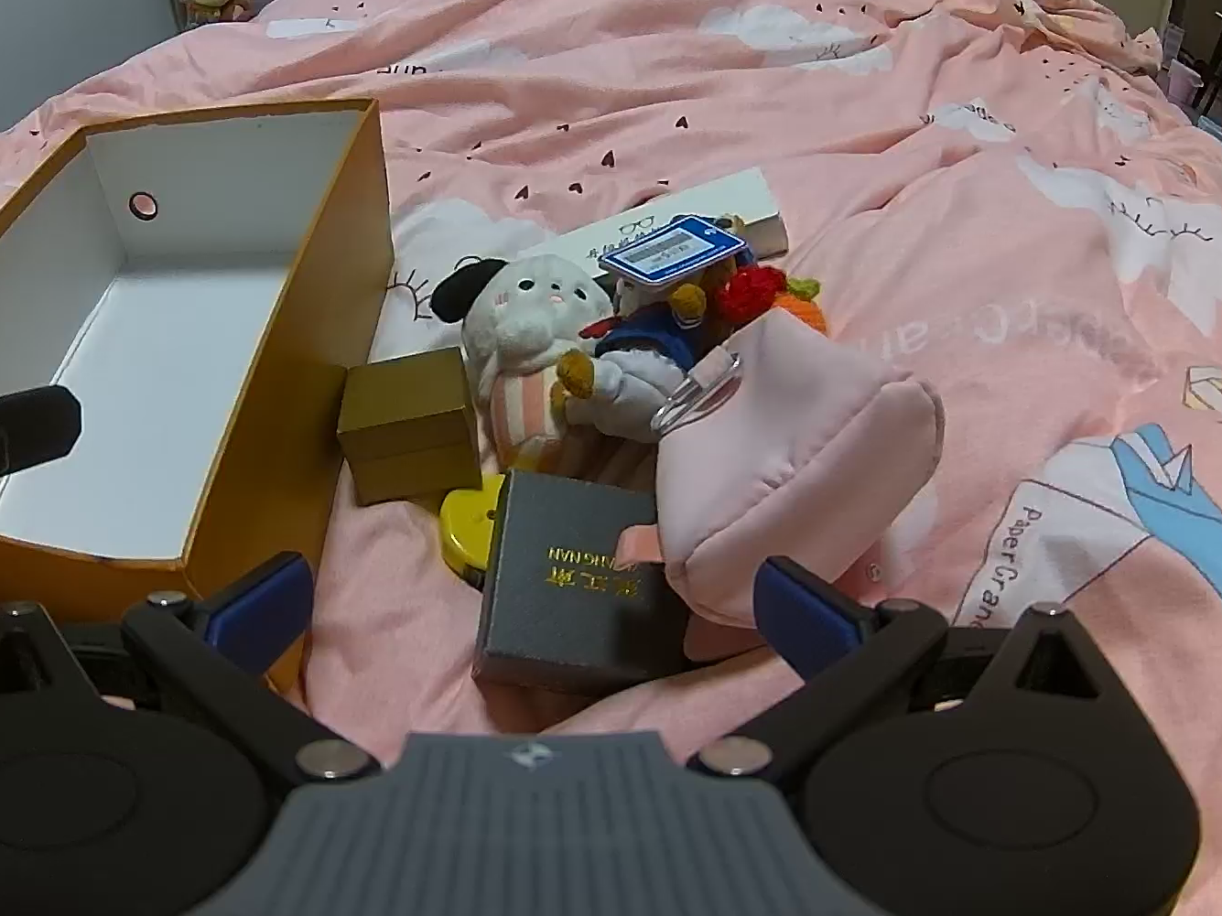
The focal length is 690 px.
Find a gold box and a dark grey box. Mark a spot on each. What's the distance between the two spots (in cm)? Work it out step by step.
Gold box: pixel (411, 421), depth ≈ 30.3 cm
Dark grey box: pixel (574, 587), depth ≈ 24.4 cm
Difference across the image ≈ 9.1 cm
Depth difference = 30.3 - 24.4 = 5.9 cm
Total distance = √(difference across the image² + depth difference²) = √(9.1² + 5.9²) = 10.8 cm
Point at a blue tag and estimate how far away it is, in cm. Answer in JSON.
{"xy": [675, 252], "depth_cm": 30.1}
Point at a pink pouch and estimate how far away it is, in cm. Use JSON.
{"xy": [784, 458], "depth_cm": 17.9}
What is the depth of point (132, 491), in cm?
32.2
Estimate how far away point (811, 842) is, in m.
0.044
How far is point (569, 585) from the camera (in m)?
0.245
